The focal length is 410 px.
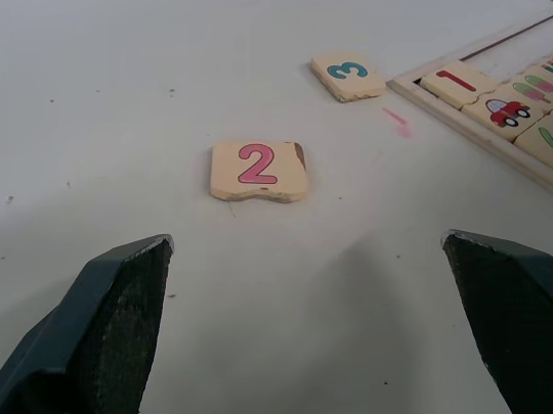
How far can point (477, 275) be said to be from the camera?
87mm

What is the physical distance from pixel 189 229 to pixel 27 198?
0.182 ft

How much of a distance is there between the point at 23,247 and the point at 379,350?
4.32 inches

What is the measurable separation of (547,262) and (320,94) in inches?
5.50

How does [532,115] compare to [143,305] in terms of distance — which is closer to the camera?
[143,305]

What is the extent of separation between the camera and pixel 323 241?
0.137 metres

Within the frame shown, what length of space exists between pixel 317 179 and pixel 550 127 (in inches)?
4.81

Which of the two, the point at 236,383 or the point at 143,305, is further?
the point at 236,383

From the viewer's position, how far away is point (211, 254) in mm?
128

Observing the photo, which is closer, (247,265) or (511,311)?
(511,311)

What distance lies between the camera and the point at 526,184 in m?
0.170

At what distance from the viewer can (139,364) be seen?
78mm

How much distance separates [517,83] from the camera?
8.46 inches

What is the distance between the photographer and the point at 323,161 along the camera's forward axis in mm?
164

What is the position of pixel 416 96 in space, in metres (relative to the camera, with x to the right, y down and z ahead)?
(0.069, -0.055, 0.200)

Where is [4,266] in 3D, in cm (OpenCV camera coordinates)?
(-7.9, 1.7, 11.6)

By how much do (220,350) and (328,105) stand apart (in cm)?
12.4

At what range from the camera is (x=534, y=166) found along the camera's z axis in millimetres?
173

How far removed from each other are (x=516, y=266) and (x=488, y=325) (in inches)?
0.64

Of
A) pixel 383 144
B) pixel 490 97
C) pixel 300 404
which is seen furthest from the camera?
pixel 490 97

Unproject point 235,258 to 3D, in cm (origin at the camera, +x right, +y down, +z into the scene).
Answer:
(-1.3, 1.6, 12.8)

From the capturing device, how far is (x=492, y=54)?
24.4 cm

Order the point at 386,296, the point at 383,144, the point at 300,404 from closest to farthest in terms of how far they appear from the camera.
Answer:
1. the point at 300,404
2. the point at 386,296
3. the point at 383,144
